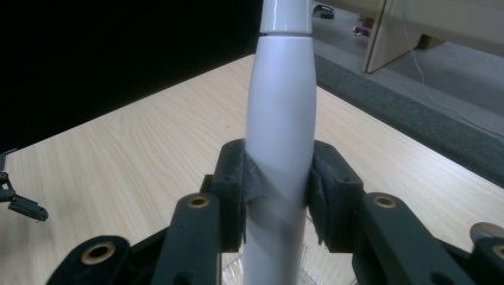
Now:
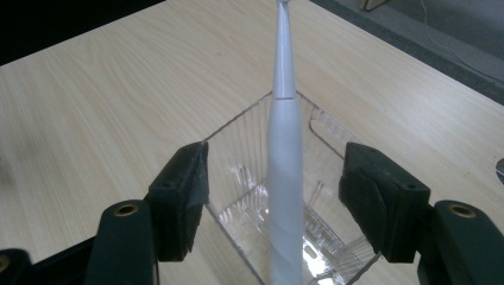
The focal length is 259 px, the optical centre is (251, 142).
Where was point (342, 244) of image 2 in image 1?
out of view
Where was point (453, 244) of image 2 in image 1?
on the gripper
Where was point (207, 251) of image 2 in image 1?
out of view
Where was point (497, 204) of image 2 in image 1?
hidden
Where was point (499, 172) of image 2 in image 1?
[474, 237]
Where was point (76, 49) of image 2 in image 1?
[112, 122]
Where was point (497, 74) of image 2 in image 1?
[500, 130]
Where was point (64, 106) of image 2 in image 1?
[99, 171]
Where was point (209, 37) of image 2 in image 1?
[221, 112]
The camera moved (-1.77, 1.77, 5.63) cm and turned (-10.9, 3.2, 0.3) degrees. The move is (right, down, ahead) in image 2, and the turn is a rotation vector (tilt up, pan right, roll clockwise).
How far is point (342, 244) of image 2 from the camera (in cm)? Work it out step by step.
Same point in image 1: out of view, so can't triangulate
Depth by eye ≈ 22.7 cm
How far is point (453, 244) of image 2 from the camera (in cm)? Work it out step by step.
Same point in image 1: it moves with the camera, so can't triangulate
Depth by eye ≈ 5.5 cm
